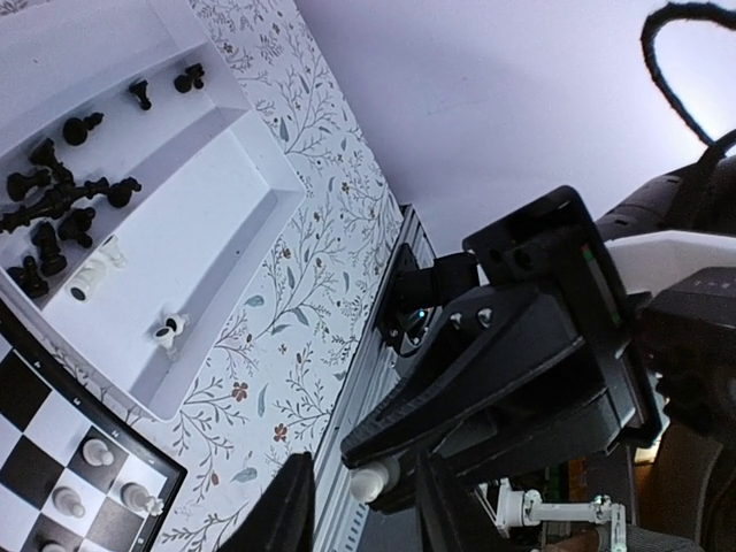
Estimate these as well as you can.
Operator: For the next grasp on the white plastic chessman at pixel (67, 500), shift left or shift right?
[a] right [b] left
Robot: [b] left
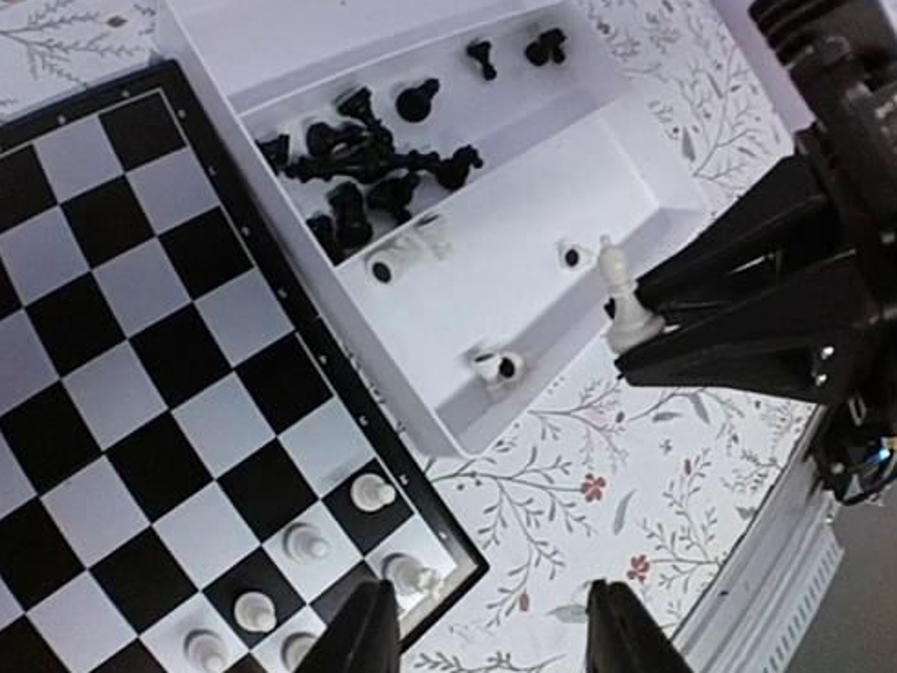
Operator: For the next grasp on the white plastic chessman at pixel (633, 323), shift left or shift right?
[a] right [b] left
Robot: [a] right
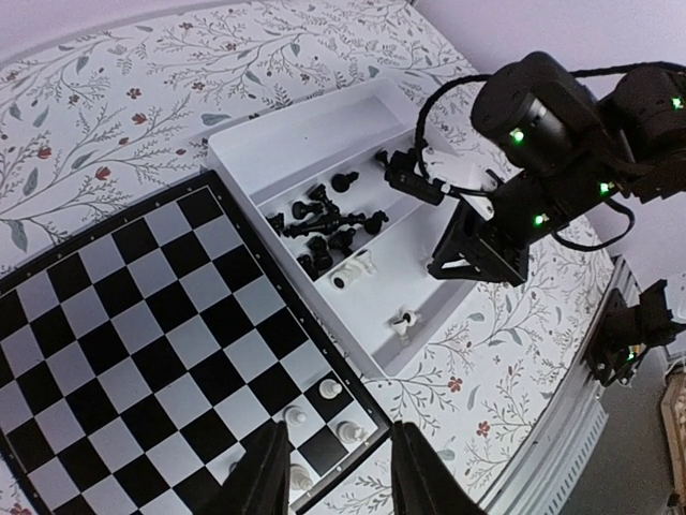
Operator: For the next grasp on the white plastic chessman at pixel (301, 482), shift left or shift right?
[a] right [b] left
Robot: [b] left
